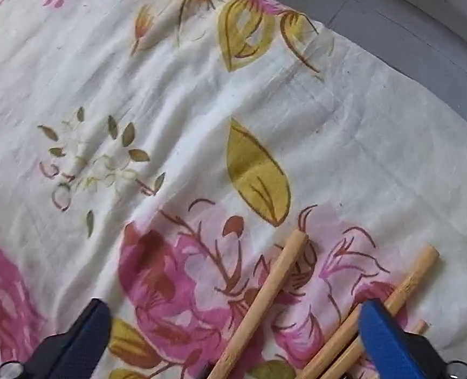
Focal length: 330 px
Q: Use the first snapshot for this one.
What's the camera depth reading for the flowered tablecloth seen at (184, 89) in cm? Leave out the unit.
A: 16.5
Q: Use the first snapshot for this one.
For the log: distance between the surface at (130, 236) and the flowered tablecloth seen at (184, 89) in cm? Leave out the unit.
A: 7.9
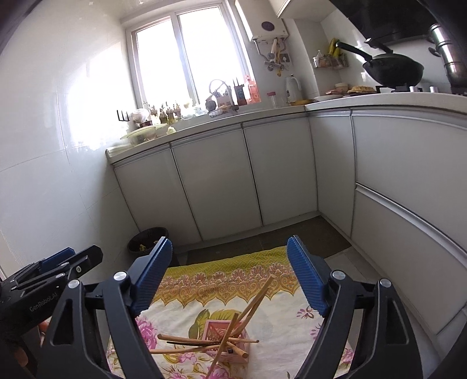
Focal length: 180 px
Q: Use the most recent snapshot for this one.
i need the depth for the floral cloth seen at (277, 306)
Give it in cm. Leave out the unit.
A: 37.8
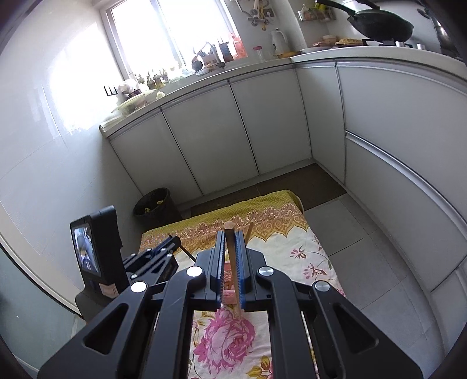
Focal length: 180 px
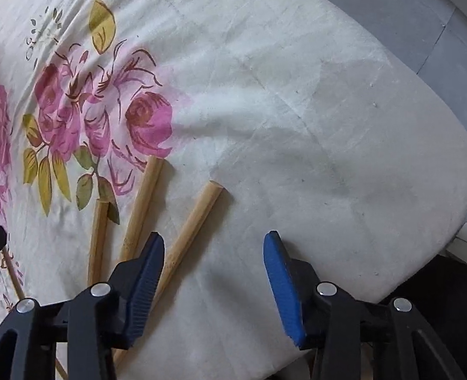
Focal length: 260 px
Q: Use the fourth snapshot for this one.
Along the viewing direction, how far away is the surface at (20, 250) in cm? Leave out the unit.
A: 18.7
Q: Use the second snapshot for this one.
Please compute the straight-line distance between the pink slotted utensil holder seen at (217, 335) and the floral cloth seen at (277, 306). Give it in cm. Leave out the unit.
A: 17.7
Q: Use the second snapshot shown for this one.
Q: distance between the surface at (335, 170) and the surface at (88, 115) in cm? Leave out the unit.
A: 137.8
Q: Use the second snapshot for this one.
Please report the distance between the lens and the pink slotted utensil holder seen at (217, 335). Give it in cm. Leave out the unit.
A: 27.6
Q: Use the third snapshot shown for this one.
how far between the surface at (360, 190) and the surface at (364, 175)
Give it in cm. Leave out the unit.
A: 10.1
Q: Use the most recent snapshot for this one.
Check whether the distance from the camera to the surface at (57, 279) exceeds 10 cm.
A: yes
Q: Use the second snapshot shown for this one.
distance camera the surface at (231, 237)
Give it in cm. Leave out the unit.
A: 118.1
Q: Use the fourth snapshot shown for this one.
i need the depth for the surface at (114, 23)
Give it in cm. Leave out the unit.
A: 14.0
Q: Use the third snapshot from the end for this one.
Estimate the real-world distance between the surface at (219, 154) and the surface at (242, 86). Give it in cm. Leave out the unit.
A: 80.1
